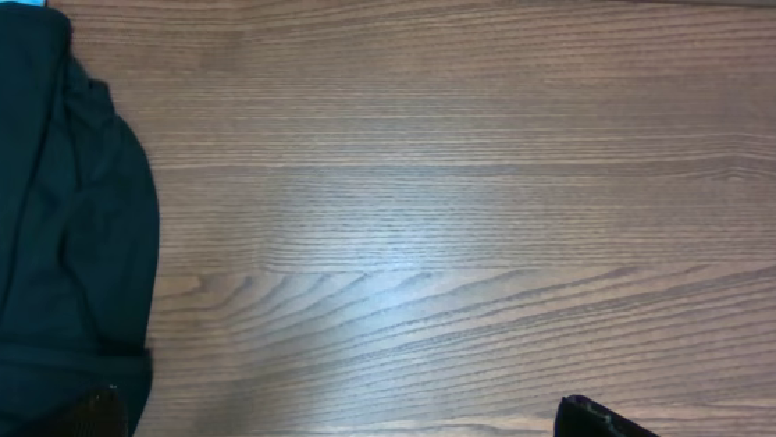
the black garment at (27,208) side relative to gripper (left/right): Left
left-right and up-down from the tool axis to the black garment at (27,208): 22 cm to the left, 4 cm down
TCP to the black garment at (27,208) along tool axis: 23 cm
